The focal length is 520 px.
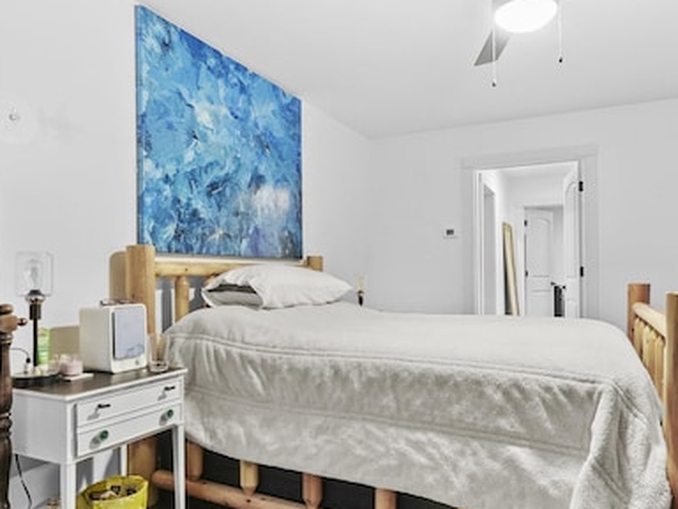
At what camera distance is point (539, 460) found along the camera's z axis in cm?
146

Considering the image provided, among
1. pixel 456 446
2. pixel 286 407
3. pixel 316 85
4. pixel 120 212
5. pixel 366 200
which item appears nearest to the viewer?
pixel 456 446

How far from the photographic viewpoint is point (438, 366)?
5.43 ft

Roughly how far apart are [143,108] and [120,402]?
1435 mm

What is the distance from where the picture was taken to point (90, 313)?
192 cm

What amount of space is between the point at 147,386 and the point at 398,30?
217 centimetres

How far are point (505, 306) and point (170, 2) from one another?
574 cm

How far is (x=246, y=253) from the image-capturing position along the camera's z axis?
10.4 feet

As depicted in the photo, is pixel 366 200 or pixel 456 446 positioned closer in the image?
pixel 456 446

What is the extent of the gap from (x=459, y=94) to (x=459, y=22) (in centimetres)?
118

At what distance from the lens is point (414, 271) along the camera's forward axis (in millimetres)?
4902

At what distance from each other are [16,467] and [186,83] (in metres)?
1.95

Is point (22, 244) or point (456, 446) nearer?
point (456, 446)

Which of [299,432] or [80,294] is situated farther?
[80,294]

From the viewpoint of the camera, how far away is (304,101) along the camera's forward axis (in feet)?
12.9

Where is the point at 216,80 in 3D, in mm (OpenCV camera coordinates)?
(-700, -984, 2996)

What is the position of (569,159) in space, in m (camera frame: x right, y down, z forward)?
(1.90, -0.77, 4.31)

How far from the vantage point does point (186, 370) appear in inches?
79.7

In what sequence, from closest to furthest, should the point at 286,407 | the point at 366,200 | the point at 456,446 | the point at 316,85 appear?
the point at 456,446 → the point at 286,407 → the point at 316,85 → the point at 366,200

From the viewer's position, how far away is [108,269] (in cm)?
231

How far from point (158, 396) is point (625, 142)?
156 inches

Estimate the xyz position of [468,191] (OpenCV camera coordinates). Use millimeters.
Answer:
(1171, -558, 4694)

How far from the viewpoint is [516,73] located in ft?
11.3
